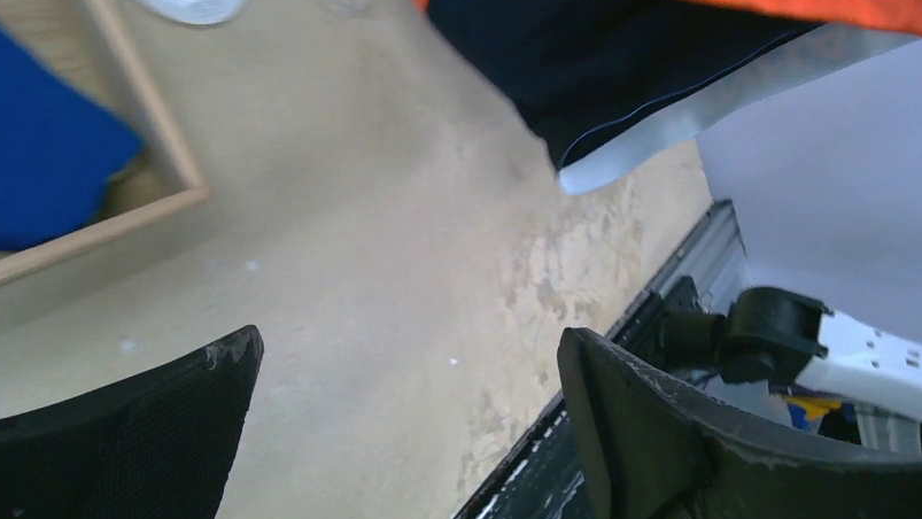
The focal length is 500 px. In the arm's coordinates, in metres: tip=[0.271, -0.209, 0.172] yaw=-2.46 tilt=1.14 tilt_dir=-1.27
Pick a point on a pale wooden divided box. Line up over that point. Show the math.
Pale wooden divided box: pixel (57, 12)
Where the gripper would land: (245, 338)
Gap right in the image ≈ -0.100 m
Gap up in the image ≈ 0.145 m
Image right, in the arm's axes = (cos(yaw), sin(yaw)) = (cos(-2.46), sin(-2.46)) = (-0.777, -0.630)
Image up, in the arm's axes = (-sin(yaw), cos(yaw)) = (0.630, -0.777)
Move = gap right · image right + gap up · image up = -0.100 · (-0.777, -0.630) + 0.145 · (0.630, -0.777) = (0.169, -0.050) m
Goal = tip + move = (0.271, -0.209) + (0.169, -0.050) = (0.440, -0.259) m
Distance to move = √(0.169² + (-0.050)²) = 0.176 m
Lined up before the move (within 0.02 m)? 0.176 ≥ 0.02, so no
